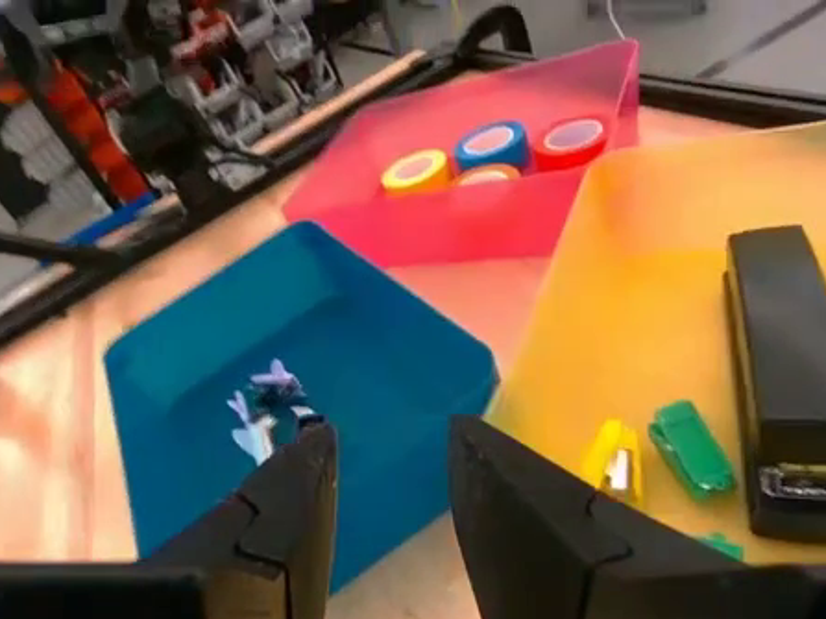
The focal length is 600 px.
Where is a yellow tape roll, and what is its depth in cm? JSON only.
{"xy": [416, 174], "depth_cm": 52.9}
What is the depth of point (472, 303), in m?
0.412
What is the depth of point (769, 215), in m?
0.326
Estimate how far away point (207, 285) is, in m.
0.453
